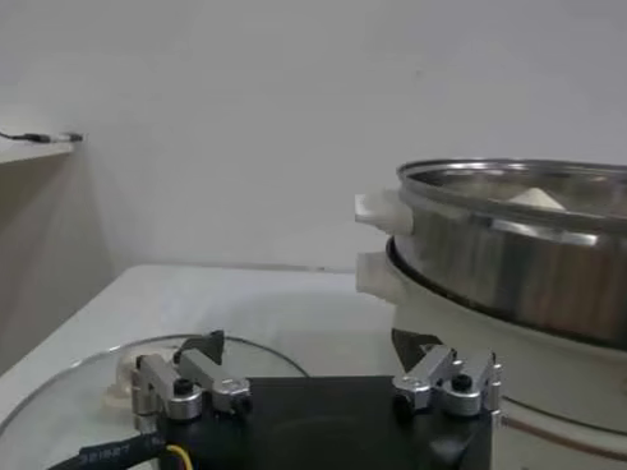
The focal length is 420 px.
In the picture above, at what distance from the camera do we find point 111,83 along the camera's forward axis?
665mm

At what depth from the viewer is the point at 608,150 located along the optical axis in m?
0.661

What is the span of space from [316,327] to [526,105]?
0.456 metres

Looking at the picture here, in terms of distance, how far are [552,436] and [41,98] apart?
2.672ft

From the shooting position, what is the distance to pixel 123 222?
730 millimetres

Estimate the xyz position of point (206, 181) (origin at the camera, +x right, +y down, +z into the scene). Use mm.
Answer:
(-183, -90, 703)

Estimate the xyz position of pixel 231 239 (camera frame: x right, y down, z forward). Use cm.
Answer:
(-14.5, 0.8, 73.0)

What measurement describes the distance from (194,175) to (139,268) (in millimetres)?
185

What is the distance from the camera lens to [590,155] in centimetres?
66.4

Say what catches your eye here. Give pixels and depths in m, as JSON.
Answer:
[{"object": "lid", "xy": [68, 396], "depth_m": 0.388}]

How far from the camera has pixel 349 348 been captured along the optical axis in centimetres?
50.2

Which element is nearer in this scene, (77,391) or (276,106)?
(77,391)

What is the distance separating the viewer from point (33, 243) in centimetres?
74.8

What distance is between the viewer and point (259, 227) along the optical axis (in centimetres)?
72.1

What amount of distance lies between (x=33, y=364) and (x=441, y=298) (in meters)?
0.428

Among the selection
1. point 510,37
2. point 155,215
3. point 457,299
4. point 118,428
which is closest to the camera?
point 457,299

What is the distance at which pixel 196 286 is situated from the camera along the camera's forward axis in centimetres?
64.4

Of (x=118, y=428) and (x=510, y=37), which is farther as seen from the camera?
(x=510, y=37)
